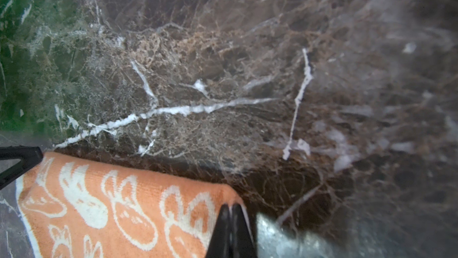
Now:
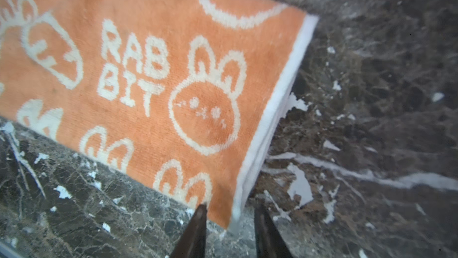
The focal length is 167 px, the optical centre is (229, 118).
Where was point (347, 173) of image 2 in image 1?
out of view
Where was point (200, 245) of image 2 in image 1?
on the gripper
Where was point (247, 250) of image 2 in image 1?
out of view
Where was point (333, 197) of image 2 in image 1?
out of view
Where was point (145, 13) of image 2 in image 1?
out of view
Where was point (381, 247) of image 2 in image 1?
out of view
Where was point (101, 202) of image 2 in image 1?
out of view
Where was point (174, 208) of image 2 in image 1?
out of view
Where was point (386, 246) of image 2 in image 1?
out of view
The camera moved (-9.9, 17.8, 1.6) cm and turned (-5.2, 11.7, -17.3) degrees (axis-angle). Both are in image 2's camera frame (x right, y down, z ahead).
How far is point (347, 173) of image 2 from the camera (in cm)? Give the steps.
In image 1: out of view, so can't triangulate
Depth by eye ≈ 10.6 cm
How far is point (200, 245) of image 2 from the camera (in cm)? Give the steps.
In image 1: it moves with the camera, so can't triangulate
Depth by eye ≈ 8.3 cm
